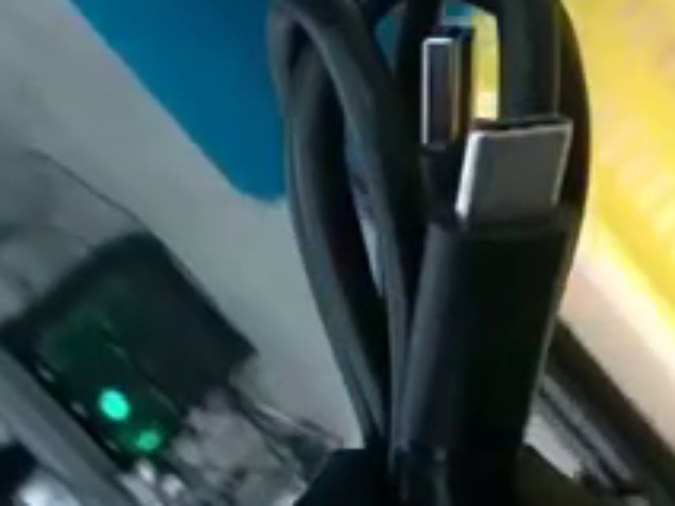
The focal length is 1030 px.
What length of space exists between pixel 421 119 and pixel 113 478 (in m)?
2.81

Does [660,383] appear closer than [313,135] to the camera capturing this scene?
No

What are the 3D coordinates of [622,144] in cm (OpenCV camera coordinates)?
(6.4, -2.4, 23.2)

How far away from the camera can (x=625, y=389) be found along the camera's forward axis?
0.36 meters

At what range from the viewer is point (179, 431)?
2.79 meters

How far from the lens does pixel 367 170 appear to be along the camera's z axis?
3.55 inches

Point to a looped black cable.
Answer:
(421,214)

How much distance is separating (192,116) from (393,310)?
0.725ft

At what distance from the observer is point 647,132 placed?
23.5 centimetres

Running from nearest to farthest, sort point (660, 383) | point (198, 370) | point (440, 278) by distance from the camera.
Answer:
point (440, 278)
point (660, 383)
point (198, 370)

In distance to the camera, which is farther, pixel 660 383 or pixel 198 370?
pixel 198 370

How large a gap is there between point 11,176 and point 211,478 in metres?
1.10

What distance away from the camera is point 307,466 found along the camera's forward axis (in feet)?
10.12

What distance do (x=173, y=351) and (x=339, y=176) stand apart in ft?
9.04

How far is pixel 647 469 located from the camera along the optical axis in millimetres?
356

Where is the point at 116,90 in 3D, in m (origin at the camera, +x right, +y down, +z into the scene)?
(-0.505, -0.368, 2.393)

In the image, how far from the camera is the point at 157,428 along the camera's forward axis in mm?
2751

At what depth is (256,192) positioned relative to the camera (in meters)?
0.30
